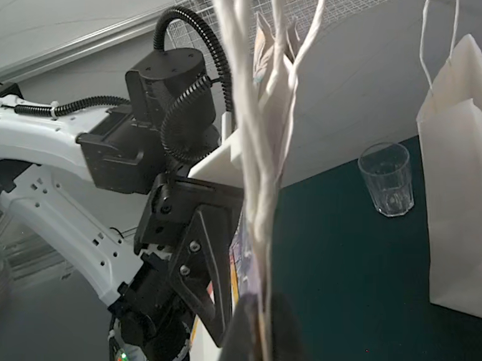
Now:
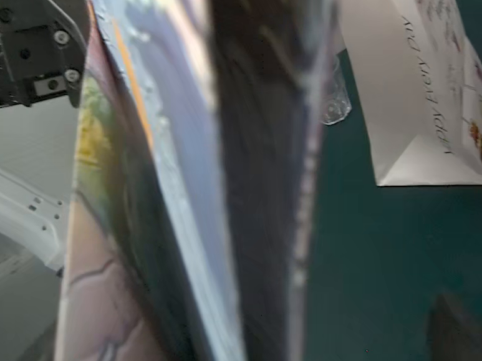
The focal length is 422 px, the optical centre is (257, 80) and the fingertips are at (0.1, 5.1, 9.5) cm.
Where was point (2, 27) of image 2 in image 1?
[120, 121]
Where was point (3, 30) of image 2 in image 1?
[121, 125]
